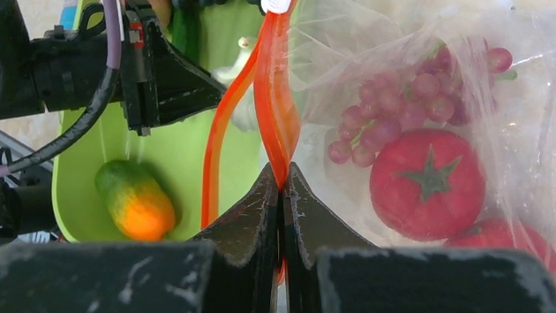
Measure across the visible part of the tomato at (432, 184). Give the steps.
Actual span ≈ 7.8 cm
Opposite edges: (370, 184), (484, 184)
Span in pixels = 484 - 370 = 114 px
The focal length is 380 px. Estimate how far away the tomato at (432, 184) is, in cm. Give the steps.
Depth = focal length · actual span / span in pixels = 380 · 7.8 / 114 = 26.0 cm
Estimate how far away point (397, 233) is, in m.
0.272
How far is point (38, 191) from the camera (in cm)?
49.7
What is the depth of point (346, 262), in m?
0.032
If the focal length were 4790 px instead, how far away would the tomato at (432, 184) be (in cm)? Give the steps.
Depth = focal length · actual span / span in pixels = 4790 · 7.8 / 114 = 327.7 cm
